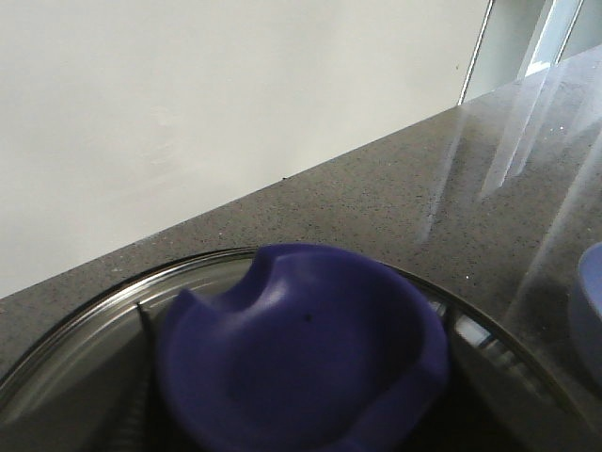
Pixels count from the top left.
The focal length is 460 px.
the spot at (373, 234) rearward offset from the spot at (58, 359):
35.8 centimetres
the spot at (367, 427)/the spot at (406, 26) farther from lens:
the spot at (406, 26)
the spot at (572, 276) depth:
42.0 centimetres
